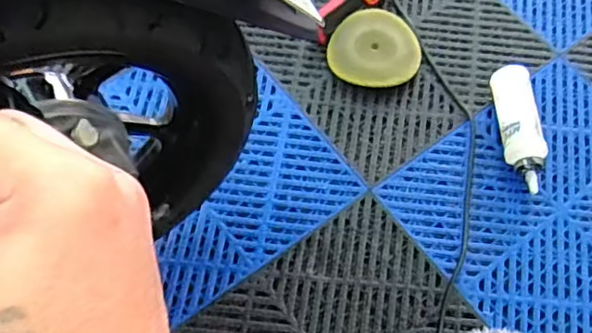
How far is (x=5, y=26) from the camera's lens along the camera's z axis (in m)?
0.435

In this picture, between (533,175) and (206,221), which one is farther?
(206,221)

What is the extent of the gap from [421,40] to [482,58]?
0.102 meters

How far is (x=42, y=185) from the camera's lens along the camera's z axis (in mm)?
176

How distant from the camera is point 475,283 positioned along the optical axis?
0.750 metres

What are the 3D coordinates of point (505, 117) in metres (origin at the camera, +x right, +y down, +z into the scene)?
(0.299, -0.072, 0.801)

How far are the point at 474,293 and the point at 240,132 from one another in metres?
0.369

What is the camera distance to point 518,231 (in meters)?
0.773

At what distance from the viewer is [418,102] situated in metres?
0.879

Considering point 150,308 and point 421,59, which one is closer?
point 150,308

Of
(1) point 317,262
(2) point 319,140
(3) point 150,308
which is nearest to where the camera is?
(3) point 150,308

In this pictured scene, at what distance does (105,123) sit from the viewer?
0.600 metres

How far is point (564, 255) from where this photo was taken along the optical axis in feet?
2.445

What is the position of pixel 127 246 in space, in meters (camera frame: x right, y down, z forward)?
(-0.050, 0.025, 0.189)

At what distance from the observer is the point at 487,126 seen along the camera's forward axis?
0.844 metres

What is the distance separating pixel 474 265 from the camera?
76.2 centimetres

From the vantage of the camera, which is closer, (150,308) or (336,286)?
(150,308)

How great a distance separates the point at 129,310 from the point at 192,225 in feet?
2.196

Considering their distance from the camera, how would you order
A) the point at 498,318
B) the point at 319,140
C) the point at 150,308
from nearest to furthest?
the point at 150,308, the point at 498,318, the point at 319,140

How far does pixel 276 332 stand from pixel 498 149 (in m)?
0.408

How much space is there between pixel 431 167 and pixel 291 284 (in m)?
0.261

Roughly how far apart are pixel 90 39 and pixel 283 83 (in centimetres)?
46.3

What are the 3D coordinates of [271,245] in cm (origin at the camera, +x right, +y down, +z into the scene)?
(-3.0, 11.0, 82.1)
